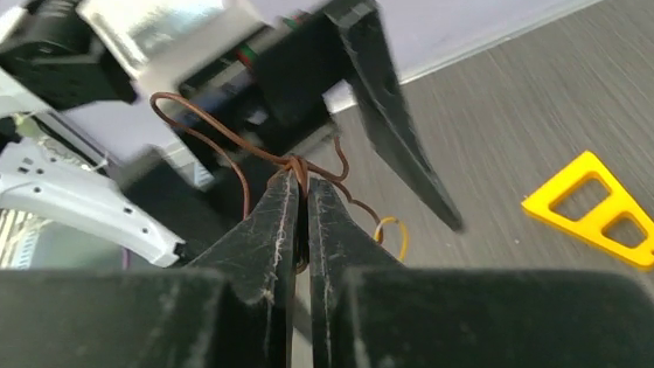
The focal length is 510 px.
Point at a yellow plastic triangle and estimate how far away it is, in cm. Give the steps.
Position in the image: (618, 208)
Endpoints: (553, 176), (634, 266)
Span in pixels = √((634 - 553)² + (266 - 176)²) = 121 px
True span ≈ 11.5 cm
Distance = focal length × true span / span in pixels = 510 × 11.5 / 121 = 48.5 cm
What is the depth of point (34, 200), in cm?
47.1
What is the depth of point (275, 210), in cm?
11.0
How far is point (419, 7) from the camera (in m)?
0.755
